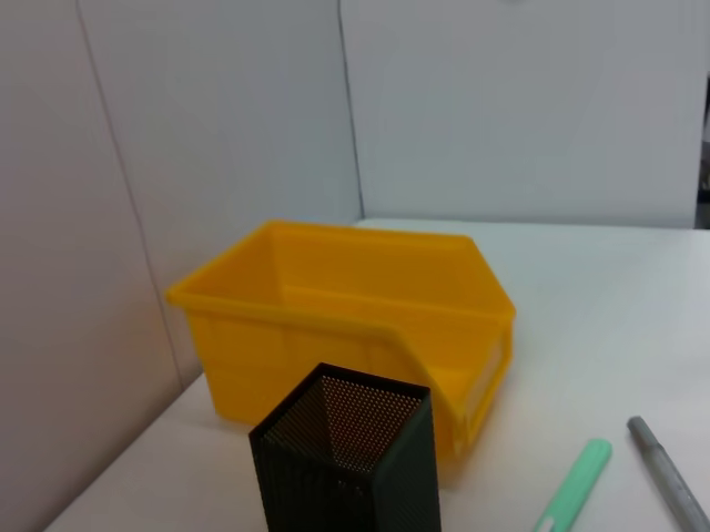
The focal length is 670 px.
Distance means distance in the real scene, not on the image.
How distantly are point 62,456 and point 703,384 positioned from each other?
0.465 m

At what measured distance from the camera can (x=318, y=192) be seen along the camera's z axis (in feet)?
2.592

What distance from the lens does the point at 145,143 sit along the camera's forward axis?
52.3 cm

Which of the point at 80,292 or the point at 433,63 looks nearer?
the point at 80,292

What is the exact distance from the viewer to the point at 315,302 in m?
0.578

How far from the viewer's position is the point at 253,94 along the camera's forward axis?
65.0cm

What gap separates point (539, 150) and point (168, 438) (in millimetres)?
520

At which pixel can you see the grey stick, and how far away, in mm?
(671, 478), 409 mm

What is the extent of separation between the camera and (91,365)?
49.2cm

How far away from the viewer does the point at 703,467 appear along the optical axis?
1.413ft

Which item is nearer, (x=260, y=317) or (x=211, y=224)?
(x=260, y=317)

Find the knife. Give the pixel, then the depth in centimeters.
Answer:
(574, 500), 40.8 centimeters

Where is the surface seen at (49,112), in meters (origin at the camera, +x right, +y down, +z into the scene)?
(-0.192, -0.101, 0.440)

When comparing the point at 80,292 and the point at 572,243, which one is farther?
the point at 572,243

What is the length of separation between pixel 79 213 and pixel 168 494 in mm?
203

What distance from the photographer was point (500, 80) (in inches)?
30.05

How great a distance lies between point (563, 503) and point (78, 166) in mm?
380

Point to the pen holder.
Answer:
(350, 467)

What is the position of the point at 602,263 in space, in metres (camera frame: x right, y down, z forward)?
(0.262, -0.006, 0.698)

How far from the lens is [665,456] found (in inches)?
16.73

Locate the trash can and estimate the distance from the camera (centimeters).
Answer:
(334, 321), 41.7 centimeters
